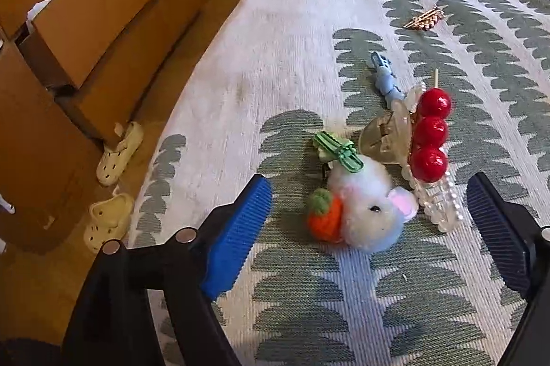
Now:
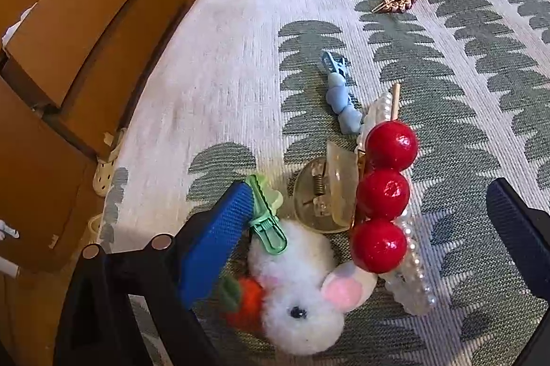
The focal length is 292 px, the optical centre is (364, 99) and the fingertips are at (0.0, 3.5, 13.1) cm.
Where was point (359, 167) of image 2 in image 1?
[411, 121]
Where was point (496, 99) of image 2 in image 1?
[497, 93]
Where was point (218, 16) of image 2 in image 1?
[272, 19]
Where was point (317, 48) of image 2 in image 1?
[364, 50]
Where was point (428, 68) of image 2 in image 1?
[448, 70]
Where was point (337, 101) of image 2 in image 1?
[385, 85]
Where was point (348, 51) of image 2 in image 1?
[388, 53]
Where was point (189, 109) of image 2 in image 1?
[255, 86]
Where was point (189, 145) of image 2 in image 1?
[258, 113]
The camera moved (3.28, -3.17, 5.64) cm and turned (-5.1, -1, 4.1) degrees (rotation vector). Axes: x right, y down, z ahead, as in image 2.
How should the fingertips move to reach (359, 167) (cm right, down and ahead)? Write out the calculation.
Match in image 1: (411, 121)
Lens distortion: small
Corrected for the turn = (411, 121) rotated by (5.1, 1, -4.1) degrees = (417, 91)
Shift in y = 91 - 167 = -76 px
Pixels from centre = 91 - 99 = -8 px
Depth = (focal length * move down - pixels from centre * move ahead) / shift = (292 * (-3.17) - (-8) * 5.64) / (-76) = (-925.64 - (-45.12)) / (-76) = -880.52 / (-76) = 11.6 cm
Right of the camera = (x - centre x) * depth / focal length = (359 - 364) * 11.6 / 292 = -0.2 cm
Down from the camera = (y - centre y) * depth / focal length = (167 - 99) * 11.6 / 292 = 2.7 cm
From the fingertips = (right, down, depth) - fingertips = (-0.2, 2.7, 11.6) - (0.0, 3.5, 13.1) = (-0.2, -0.8, -1.5) cm
Is that point where the fingertips would close? maybe
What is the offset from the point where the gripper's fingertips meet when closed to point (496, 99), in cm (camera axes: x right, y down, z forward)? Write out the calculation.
Match in image 1: (497, 93)
Lens distortion: small
Corrected for the turn = (497, 93) rotated by (5.1, 1, -4.1) degrees = (502, 57)
Shift in y = 57 - 99 = -42 px
Pixels from centre = 57 - 99 = -42 px
Depth = (focal length * move down - pixels from centre * move ahead) / shift = (292 * (-3.17) - (-42) * 5.64) / (-42) = (-925.64 - (-236.88)) / (-42) = -688.76 / (-42) = 16.4 cm
Right of the camera ~ 8.0 cm
Down from the camera ~ -0.1 cm
From the fingertips = (right, down, depth) - fingertips = (8.0, -0.1, 16.4) - (0.0, 3.5, 13.1) = (8.0, -3.6, 3.3) cm
Is that point where the fingertips would close? no
